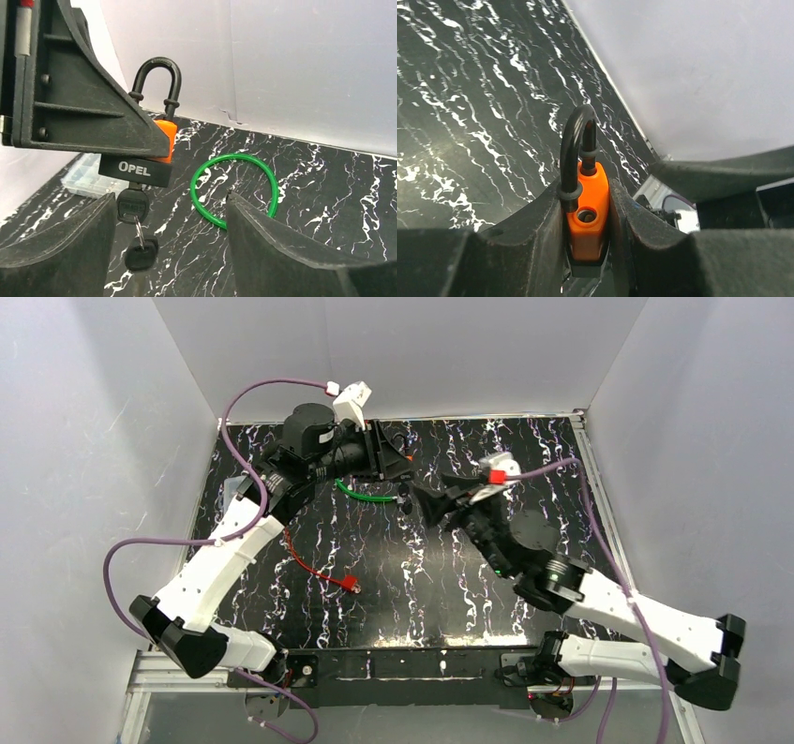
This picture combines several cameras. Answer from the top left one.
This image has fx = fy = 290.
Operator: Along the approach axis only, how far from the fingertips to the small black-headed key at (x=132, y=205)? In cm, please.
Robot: 1.9
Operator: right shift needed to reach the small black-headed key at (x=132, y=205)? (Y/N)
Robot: N
